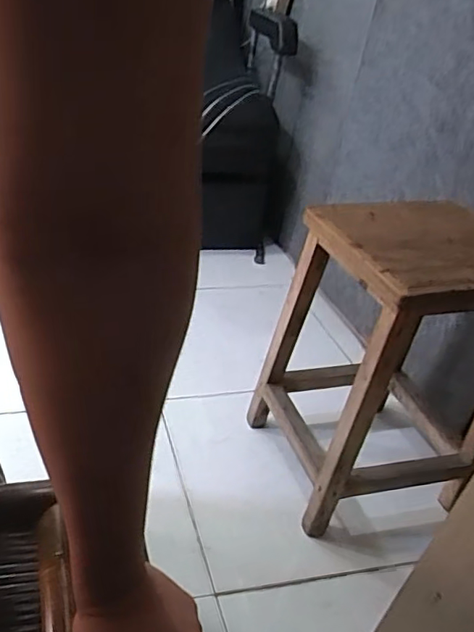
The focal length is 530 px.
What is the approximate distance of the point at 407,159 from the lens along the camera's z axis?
128.6 centimetres

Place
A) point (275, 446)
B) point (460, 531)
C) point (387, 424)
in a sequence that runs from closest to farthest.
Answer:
1. point (460, 531)
2. point (275, 446)
3. point (387, 424)

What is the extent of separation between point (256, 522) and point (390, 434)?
15.98 inches

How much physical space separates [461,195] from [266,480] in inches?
25.64

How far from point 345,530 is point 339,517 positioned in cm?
2.7

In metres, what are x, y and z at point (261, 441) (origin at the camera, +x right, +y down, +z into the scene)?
(0.051, 0.280, 1.157)

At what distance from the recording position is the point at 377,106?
1.404m

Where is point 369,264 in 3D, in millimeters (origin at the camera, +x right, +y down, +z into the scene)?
(173, -59, 779)

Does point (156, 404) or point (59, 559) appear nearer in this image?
point (156, 404)

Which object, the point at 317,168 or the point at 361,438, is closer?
the point at 361,438

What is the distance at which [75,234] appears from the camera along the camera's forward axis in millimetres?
200

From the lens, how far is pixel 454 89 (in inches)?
45.41

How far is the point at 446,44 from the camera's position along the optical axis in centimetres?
117.2

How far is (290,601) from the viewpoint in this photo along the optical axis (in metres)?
0.911

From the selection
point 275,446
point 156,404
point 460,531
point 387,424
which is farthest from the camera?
point 387,424

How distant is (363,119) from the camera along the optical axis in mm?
1444

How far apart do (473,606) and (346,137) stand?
1.233 meters

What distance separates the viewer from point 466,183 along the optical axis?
110.7 cm

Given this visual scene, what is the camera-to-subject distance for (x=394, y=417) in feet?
4.181

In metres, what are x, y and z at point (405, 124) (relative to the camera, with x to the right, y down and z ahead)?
(0.347, -0.388, 1.304)

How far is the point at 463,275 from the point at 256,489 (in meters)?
0.579

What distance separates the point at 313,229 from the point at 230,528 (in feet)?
1.978
